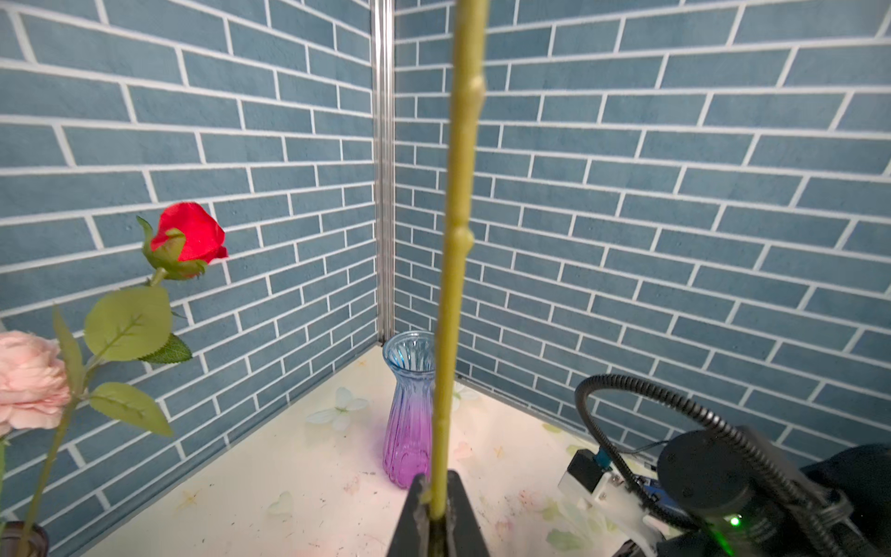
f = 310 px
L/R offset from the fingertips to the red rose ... left 0.214 metres
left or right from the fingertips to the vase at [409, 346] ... left
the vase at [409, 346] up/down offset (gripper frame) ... down 0.174 metres
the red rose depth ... 0.269 metres
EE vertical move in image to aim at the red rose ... up
